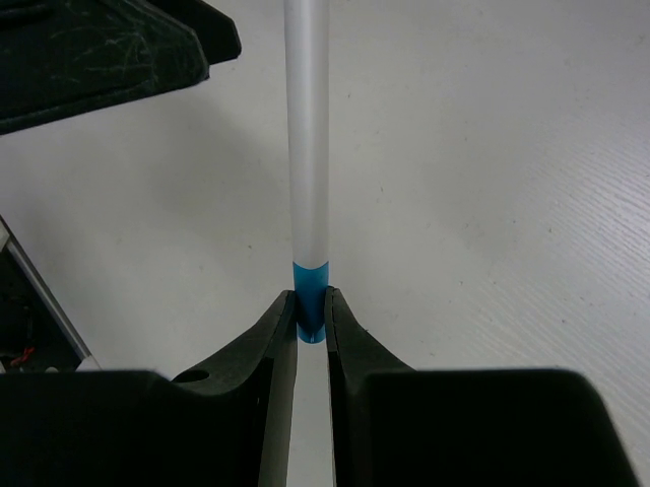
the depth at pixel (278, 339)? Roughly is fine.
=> 10 centimeters
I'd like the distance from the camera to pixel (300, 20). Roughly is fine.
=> 11 centimeters
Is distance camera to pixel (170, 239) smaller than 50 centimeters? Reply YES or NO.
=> YES
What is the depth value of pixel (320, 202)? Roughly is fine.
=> 13 centimeters
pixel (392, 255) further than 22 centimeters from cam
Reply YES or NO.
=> YES
